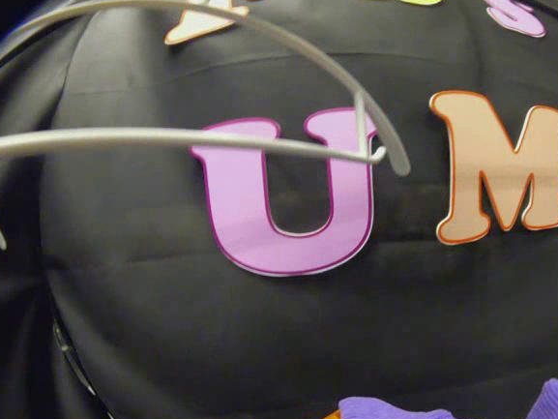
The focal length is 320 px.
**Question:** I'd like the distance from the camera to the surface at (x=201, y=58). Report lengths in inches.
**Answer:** about 19.8 in

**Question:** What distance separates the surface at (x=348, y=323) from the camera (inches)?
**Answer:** about 18.1 in

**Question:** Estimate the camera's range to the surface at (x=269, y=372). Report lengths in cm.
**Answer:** about 45.4 cm

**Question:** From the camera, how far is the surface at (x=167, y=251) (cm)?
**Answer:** about 47.6 cm

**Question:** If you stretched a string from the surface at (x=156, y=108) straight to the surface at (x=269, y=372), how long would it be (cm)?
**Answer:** about 55.1 cm

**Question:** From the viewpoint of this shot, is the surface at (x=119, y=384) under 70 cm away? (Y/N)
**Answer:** Y

